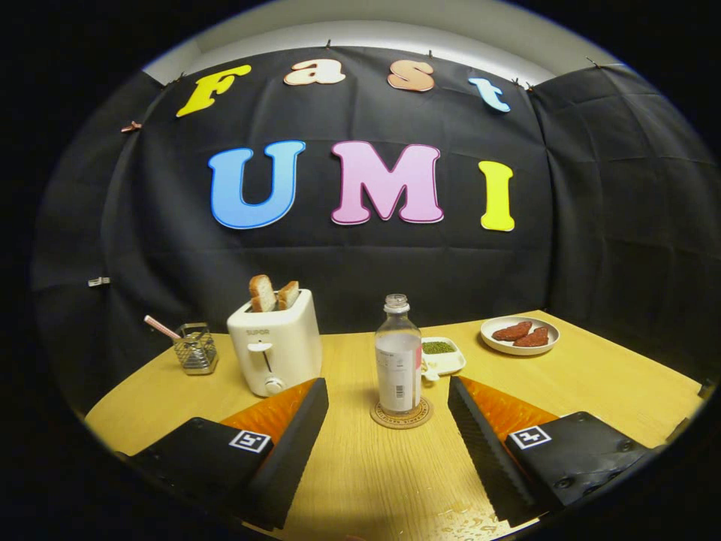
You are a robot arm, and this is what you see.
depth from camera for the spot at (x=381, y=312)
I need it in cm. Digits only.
73.4
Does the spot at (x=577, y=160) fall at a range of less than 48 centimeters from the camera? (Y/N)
N
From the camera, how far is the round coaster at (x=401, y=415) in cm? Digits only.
28.5
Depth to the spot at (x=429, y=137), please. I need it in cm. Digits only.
70.5
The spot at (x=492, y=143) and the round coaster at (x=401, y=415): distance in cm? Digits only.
104.9
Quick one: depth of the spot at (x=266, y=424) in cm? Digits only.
8.6
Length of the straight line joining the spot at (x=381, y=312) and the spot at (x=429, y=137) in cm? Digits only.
69.0
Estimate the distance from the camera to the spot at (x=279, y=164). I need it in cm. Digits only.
63.7
